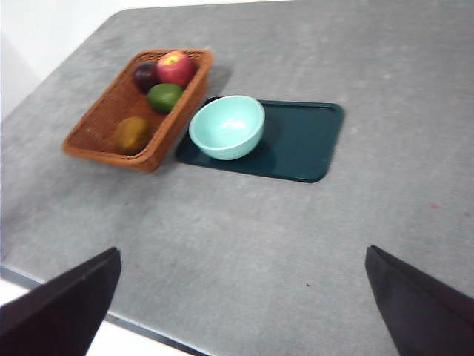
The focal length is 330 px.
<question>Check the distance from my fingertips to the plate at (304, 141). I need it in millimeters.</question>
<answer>Measured at the fingertips, my distance to the plate at (304, 141) is 436 millimeters.</answer>
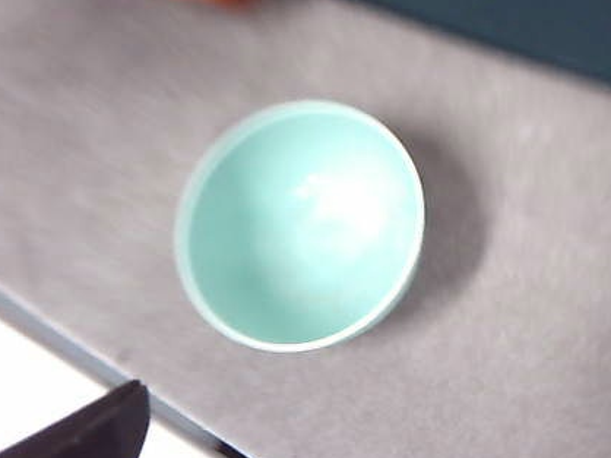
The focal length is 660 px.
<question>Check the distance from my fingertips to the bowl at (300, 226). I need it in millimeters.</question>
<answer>Measured at the fingertips, my distance to the bowl at (300, 226) is 238 millimeters.</answer>
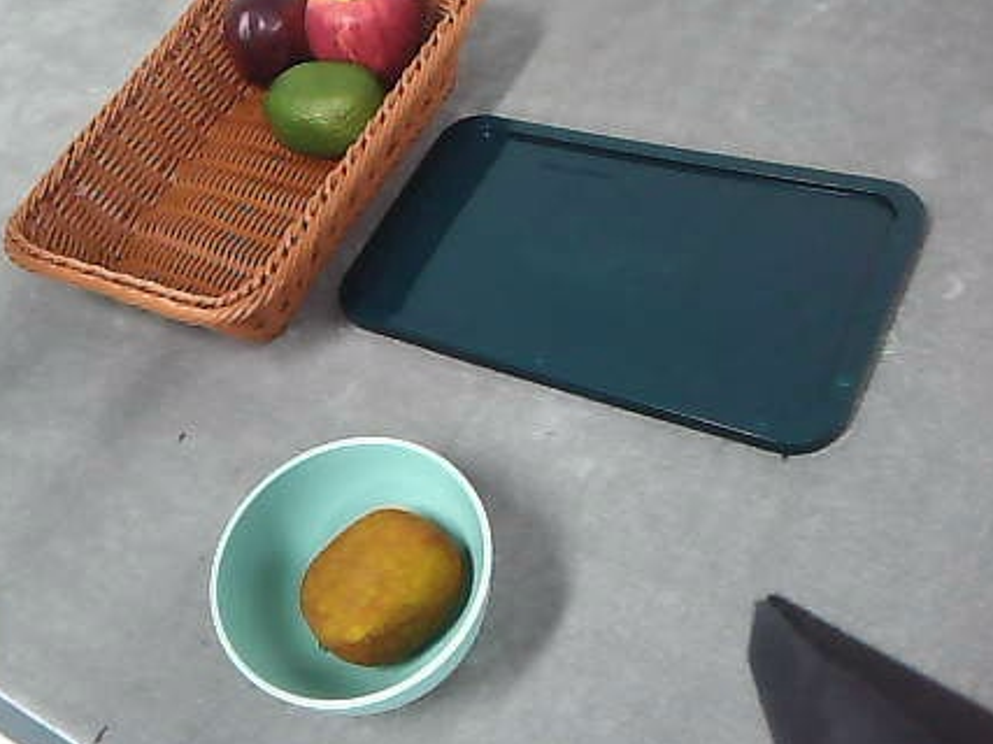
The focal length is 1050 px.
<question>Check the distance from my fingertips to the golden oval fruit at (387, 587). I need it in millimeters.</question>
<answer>Measured at the fingertips, my distance to the golden oval fruit at (387, 587) is 313 millimeters.</answer>
